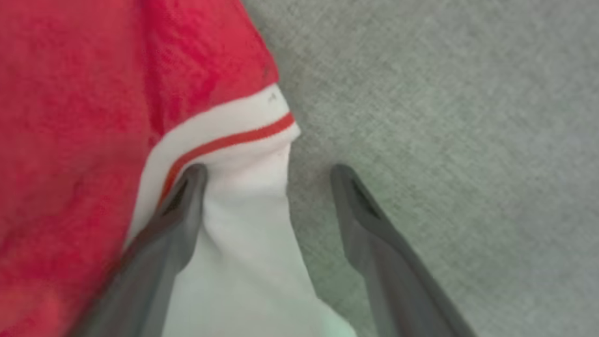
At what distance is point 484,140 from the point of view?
105 millimetres

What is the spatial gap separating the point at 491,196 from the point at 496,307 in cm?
5.2

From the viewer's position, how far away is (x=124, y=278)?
65 mm

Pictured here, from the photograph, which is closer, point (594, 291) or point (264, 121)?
point (264, 121)

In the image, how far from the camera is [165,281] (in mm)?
73

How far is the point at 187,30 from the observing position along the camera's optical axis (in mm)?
72

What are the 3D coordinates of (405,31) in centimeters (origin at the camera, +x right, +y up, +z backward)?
(2.9, 3.7, -8.8)

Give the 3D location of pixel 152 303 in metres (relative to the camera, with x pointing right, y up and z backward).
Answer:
(-0.032, -0.029, -0.066)

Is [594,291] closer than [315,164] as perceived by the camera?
No

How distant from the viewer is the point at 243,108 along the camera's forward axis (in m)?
0.08

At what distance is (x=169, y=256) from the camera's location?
0.08m

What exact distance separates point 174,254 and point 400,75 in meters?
0.08

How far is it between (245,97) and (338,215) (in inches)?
1.68

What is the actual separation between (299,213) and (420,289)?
0.04 m

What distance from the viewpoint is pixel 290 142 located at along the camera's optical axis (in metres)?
0.09

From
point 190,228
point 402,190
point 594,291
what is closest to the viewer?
point 190,228

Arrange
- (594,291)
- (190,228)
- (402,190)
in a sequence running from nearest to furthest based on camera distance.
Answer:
1. (190,228)
2. (402,190)
3. (594,291)

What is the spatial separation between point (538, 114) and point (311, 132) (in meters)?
0.07

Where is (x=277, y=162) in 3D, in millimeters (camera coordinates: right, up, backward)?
(-7, 2, -93)

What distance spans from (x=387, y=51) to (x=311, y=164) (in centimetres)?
3.8

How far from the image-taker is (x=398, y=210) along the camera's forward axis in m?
0.11

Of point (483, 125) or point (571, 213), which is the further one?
point (571, 213)

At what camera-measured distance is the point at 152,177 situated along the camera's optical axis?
85mm
